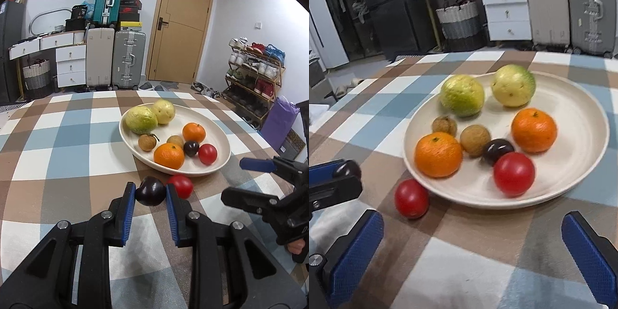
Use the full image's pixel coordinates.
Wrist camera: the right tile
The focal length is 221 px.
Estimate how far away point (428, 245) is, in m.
0.166
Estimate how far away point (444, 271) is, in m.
0.148
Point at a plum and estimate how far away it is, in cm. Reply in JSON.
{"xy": [347, 169], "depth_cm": 14.7}
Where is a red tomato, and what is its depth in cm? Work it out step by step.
Position in the image: (412, 198)
Edges: (396, 187), (425, 213)
Span in pixels = √((425 − 396)² + (213 − 187)²) = 39 px
Real span ≈ 3.3 cm
Depth = focal length × real span / span in pixels = 221 × 3.3 / 39 = 18.7 cm
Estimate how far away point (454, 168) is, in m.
0.200
